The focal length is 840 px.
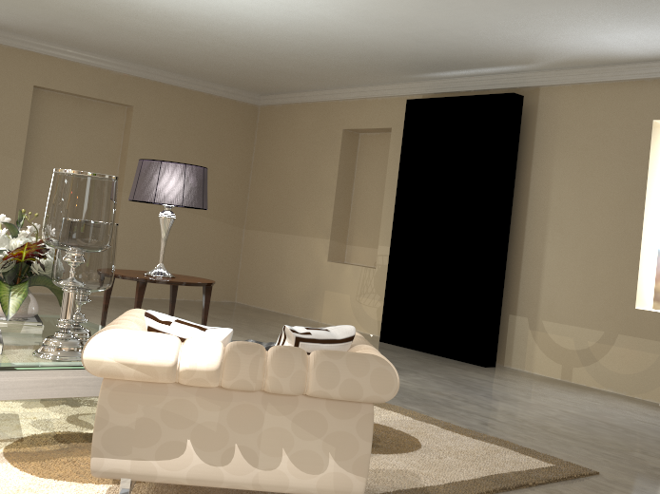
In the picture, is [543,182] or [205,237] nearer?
[543,182]

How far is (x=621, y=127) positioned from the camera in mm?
6056

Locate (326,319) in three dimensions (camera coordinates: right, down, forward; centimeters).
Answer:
(-3, 71, 835)

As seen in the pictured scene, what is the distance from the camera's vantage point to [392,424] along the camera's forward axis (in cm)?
406

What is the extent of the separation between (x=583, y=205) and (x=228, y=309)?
3.93 metres

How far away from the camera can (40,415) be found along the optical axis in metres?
3.46

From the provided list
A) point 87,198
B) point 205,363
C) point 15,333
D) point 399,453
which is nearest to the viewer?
point 205,363

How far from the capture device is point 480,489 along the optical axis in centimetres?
313

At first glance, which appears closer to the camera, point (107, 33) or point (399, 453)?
point (399, 453)

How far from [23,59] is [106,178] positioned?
530 cm

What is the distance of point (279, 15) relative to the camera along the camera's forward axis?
19.2ft

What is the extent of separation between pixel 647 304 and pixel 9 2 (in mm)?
5285

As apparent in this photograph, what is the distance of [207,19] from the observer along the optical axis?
621cm

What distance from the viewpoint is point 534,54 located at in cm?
608

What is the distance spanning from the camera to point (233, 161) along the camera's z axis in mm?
9359

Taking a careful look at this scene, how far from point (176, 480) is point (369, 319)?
18.5 ft

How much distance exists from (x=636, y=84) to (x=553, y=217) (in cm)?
117

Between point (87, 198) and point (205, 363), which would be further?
point (87, 198)

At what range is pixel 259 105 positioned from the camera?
31.2 ft

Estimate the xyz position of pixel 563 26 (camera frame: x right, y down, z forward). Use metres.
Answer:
(1.49, -1.41, 5.25)

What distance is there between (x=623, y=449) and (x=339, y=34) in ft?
11.7

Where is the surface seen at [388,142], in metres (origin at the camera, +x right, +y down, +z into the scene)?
(0.58, -1.02, 8.22)

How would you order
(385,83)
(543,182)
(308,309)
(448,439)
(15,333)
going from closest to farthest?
(448,439) < (15,333) < (543,182) < (385,83) < (308,309)
